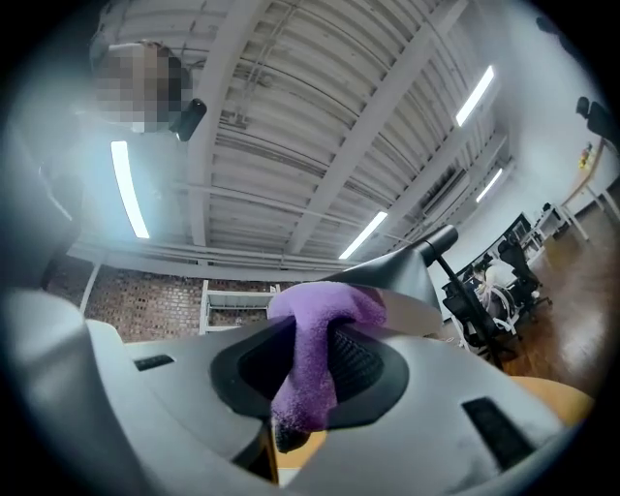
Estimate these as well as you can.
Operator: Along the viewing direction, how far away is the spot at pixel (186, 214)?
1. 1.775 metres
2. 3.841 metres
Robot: 1.
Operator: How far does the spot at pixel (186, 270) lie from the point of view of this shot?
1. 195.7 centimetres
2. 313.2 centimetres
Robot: 1.
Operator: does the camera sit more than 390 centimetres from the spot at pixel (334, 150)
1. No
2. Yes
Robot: 1.
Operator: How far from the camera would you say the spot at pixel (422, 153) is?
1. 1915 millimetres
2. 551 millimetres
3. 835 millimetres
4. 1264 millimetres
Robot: 1.
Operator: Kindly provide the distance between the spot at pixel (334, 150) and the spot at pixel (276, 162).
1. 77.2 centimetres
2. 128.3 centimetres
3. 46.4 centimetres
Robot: 1.
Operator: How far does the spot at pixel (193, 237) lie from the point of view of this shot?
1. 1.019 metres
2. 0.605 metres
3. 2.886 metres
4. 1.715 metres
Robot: 4.
